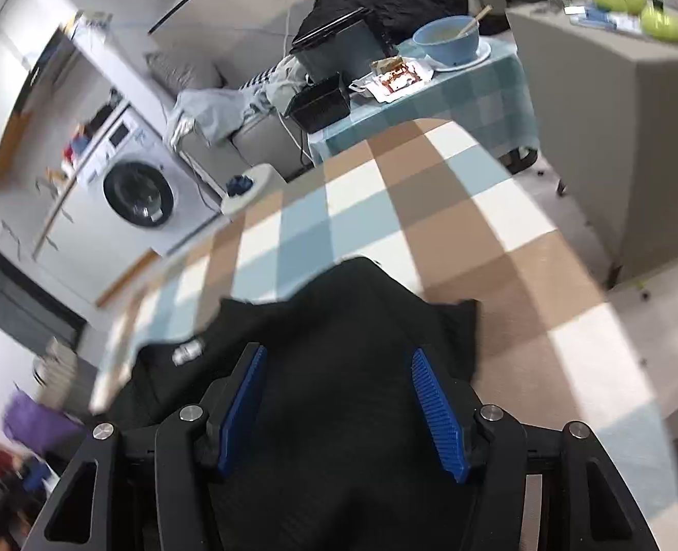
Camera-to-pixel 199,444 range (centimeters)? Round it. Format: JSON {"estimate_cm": 7}
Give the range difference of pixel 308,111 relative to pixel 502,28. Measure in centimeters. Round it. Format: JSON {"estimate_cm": -22}
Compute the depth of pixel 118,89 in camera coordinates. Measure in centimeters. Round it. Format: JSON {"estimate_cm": 126}
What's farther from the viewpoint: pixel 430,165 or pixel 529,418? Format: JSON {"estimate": "pixel 430,165"}
